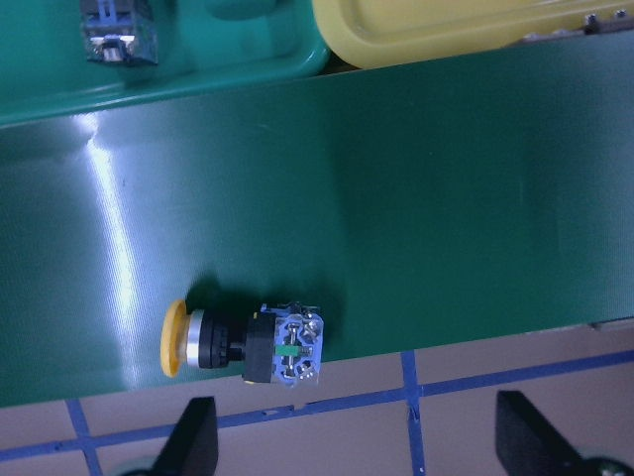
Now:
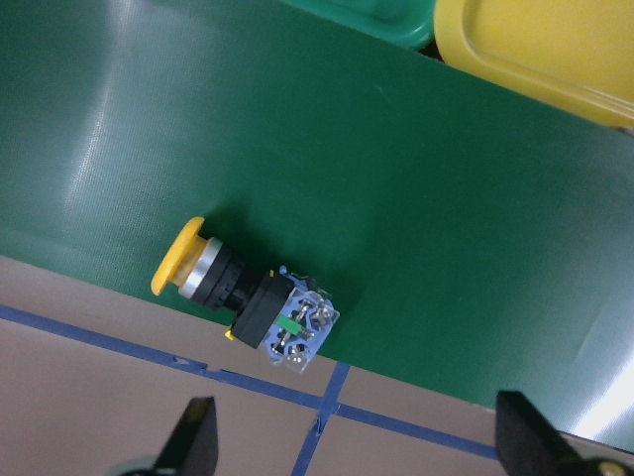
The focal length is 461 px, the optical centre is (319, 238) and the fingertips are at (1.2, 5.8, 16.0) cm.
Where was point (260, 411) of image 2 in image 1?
[356, 423]
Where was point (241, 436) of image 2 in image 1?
[352, 452]
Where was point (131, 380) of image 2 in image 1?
[237, 447]
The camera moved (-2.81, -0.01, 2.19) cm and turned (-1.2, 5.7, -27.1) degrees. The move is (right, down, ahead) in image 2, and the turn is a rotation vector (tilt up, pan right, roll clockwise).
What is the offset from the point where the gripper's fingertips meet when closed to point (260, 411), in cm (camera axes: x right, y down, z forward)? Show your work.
Same point in image 1: (356, 423)
Lens distortion: small
With the camera's turn undone = (356, 423) rotated by (1.2, -5.7, 27.1) degrees = (226, 399)
Parallax in x = 226 − 260 = -34 px
Pixels from centre = 226 − 319 = -93 px
Depth = (focal length × move right − pixels from centre × move ahead) / parallax = (461 × (-2.81) − (-93) × 2.19) / (-34) = (-1295.41 − (-203.67)) / (-34) = -1091.74 / (-34) = 32.1 cm
Right of the camera = (x − centre x) × depth / focal length = (260 − 319) × 32.1 / 461 = -4.1 cm
Down from the camera = (y − centre y) × depth / focal length = (411 − 238) × 32.1 / 461 = 12.0 cm
Offset = (right, down, depth) − fingertips = (-4.1, 12.0, 32.1) − (1.2, 5.8, 16.0) = (-5.3, 6.2, 16.1) cm
Is that point where the fingertips would close? no
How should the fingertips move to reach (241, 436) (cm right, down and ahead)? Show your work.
Same point in image 1: (352, 452)
Lens distortion: small
With the camera's turn undone = (352, 452) rotated by (1.2, -5.7, 27.1) degrees = (209, 423)
Parallax in x = 209 − 241 = -32 px
Pixels from centre = 209 − 319 = -110 px
Depth = (focal length × move right − pixels from centre × move ahead) / parallax = (461 × (-2.81) − (-110) × 2.19) / (-32) = (-1295.41 − (-240.9)) / (-32) = -1054.51 / (-32) = 33.0 cm
Right of the camera = (x − centre x) × depth / focal length = (241 − 319) × 33.0 / 461 = -5.6 cm
Down from the camera = (y − centre y) × depth / focal length = (436 − 238) × 33.0 / 461 = 14.2 cm
Offset = (right, down, depth) − fingertips = (-5.6, 14.2, 33.0) − (1.2, 5.8, 16.0) = (-6.8, 8.4, 17.0) cm
Is that point where the fingertips would close? no
